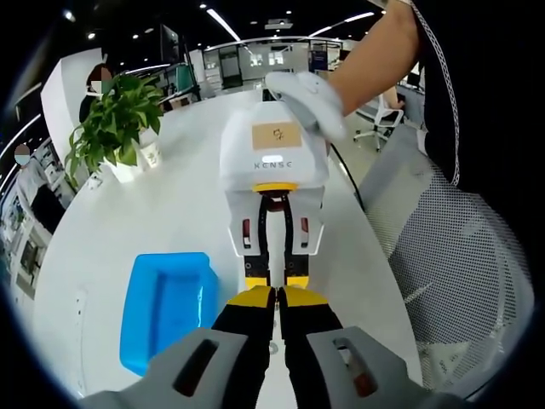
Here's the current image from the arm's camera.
The point at (295, 52) is further than the point at (405, 244) by how much? A rough figure will do. -> 359 centimeters
Could you estimate how far the point at (183, 237) is from the camera? A rough figure will do. -> 28 centimeters
Along the viewing direction, how far away is the point at (217, 71)? A rough figure will do. -> 404 centimeters
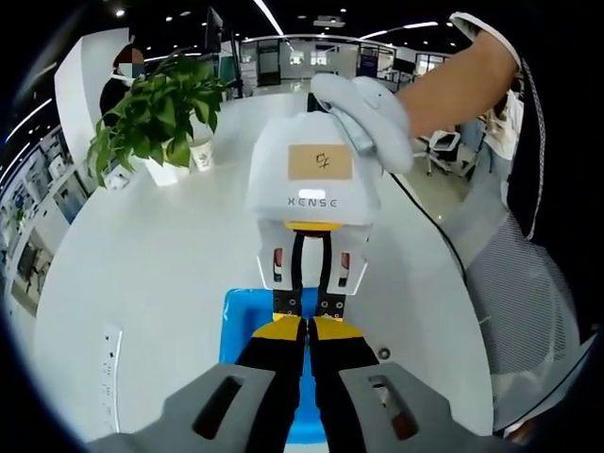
The point at (368, 285) is further than the point at (332, 191) by how much? A rough figure will do. -> 19 centimeters
Could you estimate how far the point at (300, 198) is from the camera? A rough figure will do. -> 8 centimeters
Along the viewing direction, how far away is the point at (417, 166)? A rough figure will do. -> 195 centimeters
